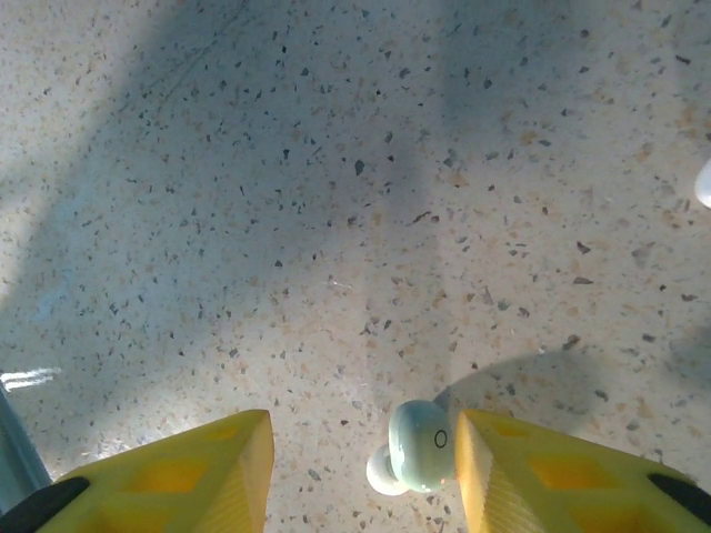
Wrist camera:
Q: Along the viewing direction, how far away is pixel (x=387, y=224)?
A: 12.3 centimeters
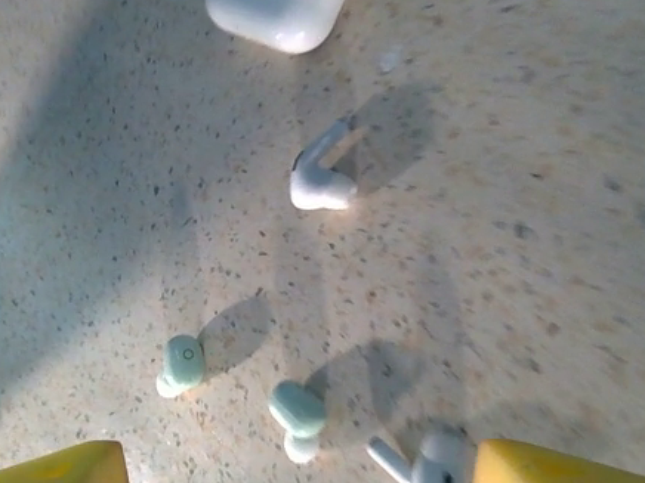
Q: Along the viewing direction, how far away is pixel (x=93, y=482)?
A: 7.7 centimeters
